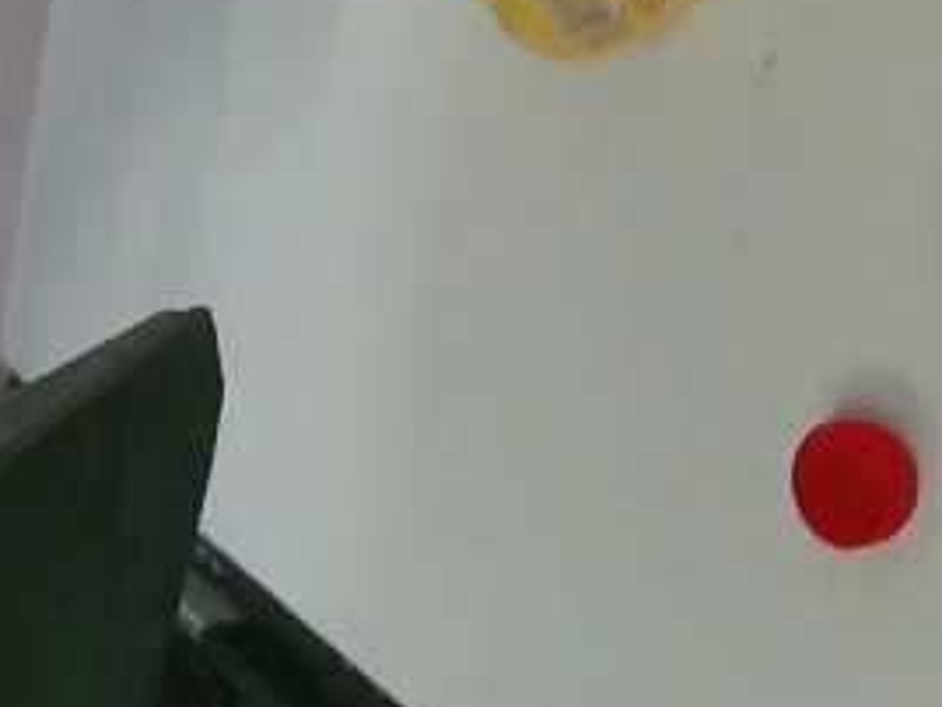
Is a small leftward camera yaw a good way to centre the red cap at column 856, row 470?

No.

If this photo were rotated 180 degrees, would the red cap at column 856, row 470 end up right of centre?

No.

